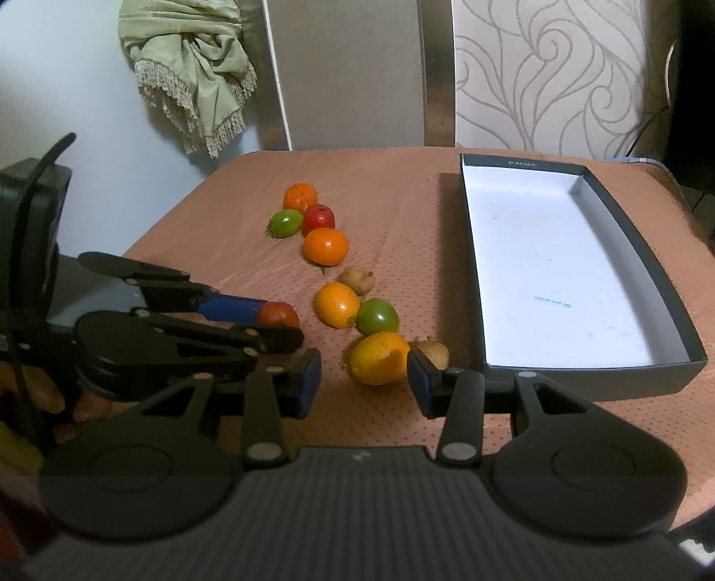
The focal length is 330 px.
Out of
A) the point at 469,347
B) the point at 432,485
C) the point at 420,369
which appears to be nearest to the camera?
the point at 432,485

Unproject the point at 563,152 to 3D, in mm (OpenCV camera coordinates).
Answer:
(420, -262, 572)

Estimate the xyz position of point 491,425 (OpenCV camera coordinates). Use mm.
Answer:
(73, 85, 166)

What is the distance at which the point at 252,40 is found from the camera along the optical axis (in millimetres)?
495

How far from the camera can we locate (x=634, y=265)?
23.5 cm

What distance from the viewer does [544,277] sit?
258 millimetres

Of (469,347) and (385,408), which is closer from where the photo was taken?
(385,408)

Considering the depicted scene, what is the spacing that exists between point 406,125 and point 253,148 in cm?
36.8

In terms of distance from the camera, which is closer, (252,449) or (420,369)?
(252,449)

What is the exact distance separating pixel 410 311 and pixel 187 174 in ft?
2.17

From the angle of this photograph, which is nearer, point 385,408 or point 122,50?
point 385,408

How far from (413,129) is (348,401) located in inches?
20.82

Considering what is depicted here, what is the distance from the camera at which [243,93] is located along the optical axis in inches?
21.96

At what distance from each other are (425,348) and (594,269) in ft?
0.65

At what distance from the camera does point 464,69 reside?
0.52 metres

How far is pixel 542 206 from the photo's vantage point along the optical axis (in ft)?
1.14

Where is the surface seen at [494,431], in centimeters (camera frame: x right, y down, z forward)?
(7.4, 8.8, 16.3)

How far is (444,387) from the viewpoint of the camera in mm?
97

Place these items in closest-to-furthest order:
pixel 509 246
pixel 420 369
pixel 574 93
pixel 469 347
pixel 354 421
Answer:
1. pixel 420 369
2. pixel 354 421
3. pixel 469 347
4. pixel 509 246
5. pixel 574 93

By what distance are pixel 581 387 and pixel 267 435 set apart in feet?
0.59

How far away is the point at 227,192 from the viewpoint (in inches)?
18.21

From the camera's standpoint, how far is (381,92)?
0.54 meters

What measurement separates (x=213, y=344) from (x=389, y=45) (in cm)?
56.1
